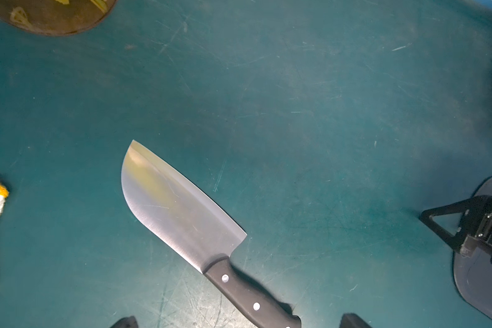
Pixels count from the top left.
Prompt: Length of the blade seen at 167,203 (longest side) (mm)?
Response: 144 millimeters

Prompt: From this vantage point, how far off is the blade seen at 167,203 (mm)?
Response: 223 millimeters

